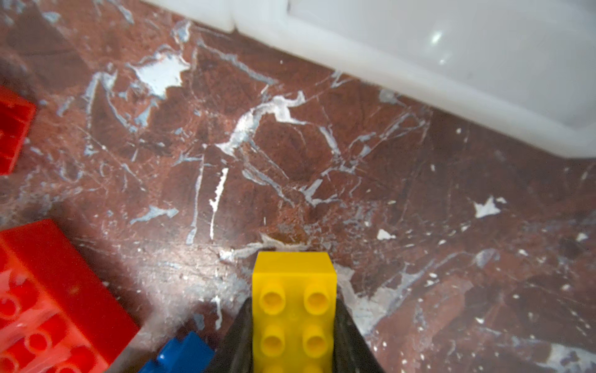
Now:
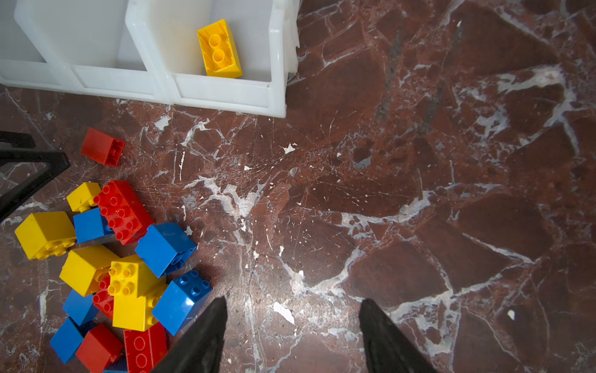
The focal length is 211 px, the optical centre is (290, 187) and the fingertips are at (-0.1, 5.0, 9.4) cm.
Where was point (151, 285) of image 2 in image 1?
out of view
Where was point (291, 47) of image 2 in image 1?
out of view
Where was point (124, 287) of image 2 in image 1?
out of view
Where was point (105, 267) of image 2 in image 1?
out of view
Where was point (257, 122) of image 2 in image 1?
[429, 130]
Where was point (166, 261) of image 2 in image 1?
out of view
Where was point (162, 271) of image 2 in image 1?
out of view
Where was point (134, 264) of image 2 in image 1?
out of view
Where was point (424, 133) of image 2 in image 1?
out of view
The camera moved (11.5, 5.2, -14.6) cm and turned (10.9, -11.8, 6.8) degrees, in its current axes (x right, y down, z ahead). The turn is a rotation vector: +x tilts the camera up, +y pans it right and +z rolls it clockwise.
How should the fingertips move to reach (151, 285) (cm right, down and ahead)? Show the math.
Same point in image 1: out of view, so can't triangulate
Estimated depth ≈ 22.1 cm
Right of the camera ≈ -14.6 cm
Down from the camera ≈ 9.7 cm
From the fingertips = (right, down, depth) − fingertips = (-14.6, 9.7, 22.1) − (-0.1, 5.0, 9.4) = (-14.5, 4.7, 12.7) cm
Would the fingertips close on that exact spot? no
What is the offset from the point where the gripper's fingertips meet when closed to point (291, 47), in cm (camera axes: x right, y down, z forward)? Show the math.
Same point in image 1: out of view, so can't triangulate
Estimated depth ≈ 17.3 cm
Right of the camera ≈ 0.0 cm
Down from the camera ≈ -10.8 cm
From the fingertips = (right, down, depth) − fingertips = (0.0, -10.8, 17.3) − (-0.1, 5.0, 9.4) = (0.1, -15.8, 7.9) cm
Would the fingertips close on that exact spot? no
